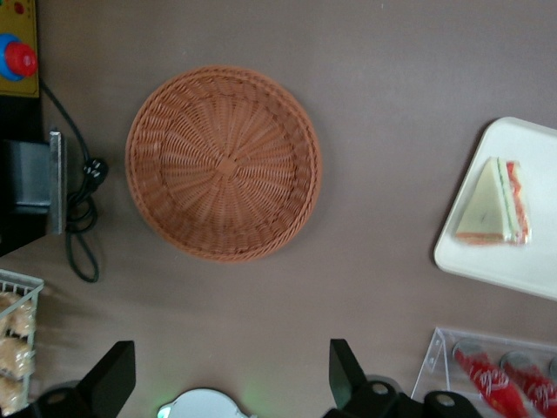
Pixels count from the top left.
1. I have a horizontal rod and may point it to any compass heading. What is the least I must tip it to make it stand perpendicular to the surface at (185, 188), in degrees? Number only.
87
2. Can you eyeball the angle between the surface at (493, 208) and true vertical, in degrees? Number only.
1
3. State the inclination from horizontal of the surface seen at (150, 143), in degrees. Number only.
58
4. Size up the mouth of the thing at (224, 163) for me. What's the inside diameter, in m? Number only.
0.27
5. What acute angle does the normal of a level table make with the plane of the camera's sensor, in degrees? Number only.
75
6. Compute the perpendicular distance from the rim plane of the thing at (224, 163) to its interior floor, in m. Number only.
0.04
